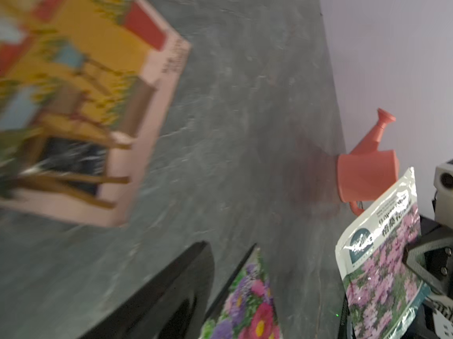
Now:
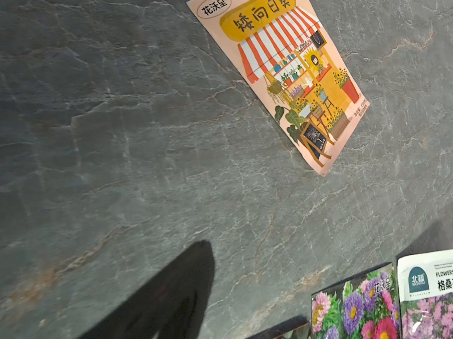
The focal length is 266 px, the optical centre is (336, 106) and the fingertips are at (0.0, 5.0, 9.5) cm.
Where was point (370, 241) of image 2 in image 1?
[226, 241]
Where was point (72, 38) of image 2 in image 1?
out of view
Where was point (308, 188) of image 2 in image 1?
[89, 259]
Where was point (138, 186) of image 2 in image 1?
out of view
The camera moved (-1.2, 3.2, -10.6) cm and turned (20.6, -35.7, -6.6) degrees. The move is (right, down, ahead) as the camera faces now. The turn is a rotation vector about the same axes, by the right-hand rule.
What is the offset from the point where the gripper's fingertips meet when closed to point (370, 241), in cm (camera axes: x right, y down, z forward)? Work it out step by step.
Match in image 1: (226, 241)
Lens distortion: small
With the camera's turn undone = (226, 241) rotated by (-20.6, 35.7, 6.6) degrees = (370, 369)
Disparity in y = 369 - 241 = 128 px
Pixels from centre = 369 - 106 = 263 px
Depth = (focal length * move down - pixels from centre * move ahead) / disparity = (266 * 3.2 - 263 * (-10.6)) / 128 = (851.2 - (-2787.8)) / 128 = 3639 / 128 = 28.4 cm
Right of the camera: about 3.6 cm
Down from the camera: about 13.5 cm
Offset = (right, down, depth) - fingertips = (3.6, 13.5, 28.4) - (0.0, 5.0, 9.5) = (3.6, 8.5, 18.9) cm
If I closed now, would that point be between the fingertips? no
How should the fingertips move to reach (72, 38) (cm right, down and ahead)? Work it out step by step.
Match in image 1: out of view, so can't triangulate
Depth: about 15.0 cm
Right of the camera: about -14.9 cm
Down from the camera: about -3.6 cm
Offset = (right, down, depth) - fingertips = (-14.9, -3.6, 15.0) - (0.0, 5.0, 9.5) = (-14.9, -8.6, 5.5) cm
If I closed now, would that point be between the fingertips? no
